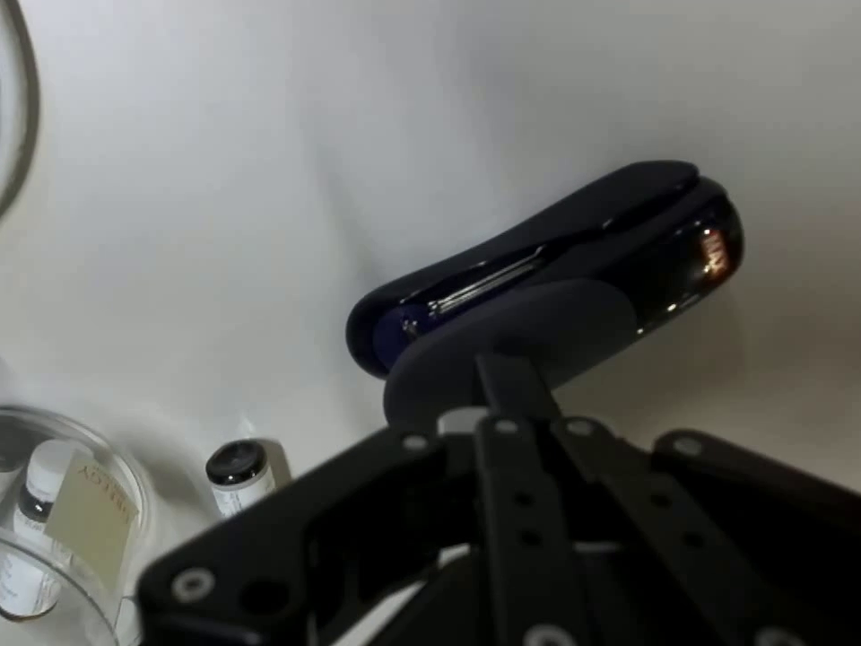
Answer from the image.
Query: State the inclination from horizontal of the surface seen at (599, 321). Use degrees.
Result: ~9°
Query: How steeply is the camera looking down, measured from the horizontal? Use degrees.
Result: ~62°
